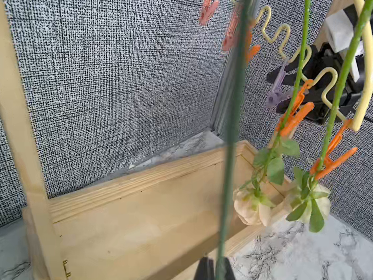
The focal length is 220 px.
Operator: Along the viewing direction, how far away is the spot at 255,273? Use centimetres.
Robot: about 41.2 cm
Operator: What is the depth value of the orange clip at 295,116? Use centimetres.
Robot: about 29.3 cm
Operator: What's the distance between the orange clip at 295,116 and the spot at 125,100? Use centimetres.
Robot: about 36.0 cm
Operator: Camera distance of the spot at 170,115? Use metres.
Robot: about 0.632 m
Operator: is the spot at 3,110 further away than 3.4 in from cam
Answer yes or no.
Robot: yes
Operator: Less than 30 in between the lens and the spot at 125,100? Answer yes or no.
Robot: yes
